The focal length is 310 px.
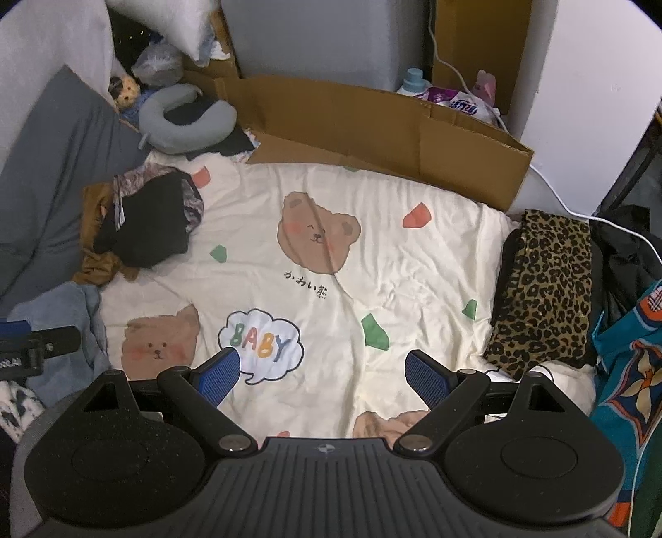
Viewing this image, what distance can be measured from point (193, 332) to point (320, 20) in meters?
0.78

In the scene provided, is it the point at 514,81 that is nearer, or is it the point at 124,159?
the point at 514,81

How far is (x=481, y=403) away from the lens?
83 millimetres

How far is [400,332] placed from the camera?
22.50 inches

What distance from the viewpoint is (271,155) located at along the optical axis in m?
0.87

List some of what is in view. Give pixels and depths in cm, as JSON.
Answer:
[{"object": "cream blanket", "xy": [414, 290], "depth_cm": 61.3}]

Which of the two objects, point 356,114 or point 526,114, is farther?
point 356,114

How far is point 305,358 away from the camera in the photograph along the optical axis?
1.882 feet

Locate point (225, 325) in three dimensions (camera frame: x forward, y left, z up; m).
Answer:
(0.625, 0.222, -0.093)

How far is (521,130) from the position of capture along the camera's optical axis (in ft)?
1.66

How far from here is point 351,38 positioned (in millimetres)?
544

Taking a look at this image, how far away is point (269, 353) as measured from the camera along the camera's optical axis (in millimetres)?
585

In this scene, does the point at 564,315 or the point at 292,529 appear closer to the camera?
the point at 292,529

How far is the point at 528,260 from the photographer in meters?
0.55

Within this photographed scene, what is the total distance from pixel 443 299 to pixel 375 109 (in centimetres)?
45.9

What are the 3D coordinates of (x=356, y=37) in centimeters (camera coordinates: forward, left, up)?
(53.8, -5.8, 55.4)

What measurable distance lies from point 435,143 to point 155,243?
0.69 metres

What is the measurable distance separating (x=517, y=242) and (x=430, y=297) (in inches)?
9.40
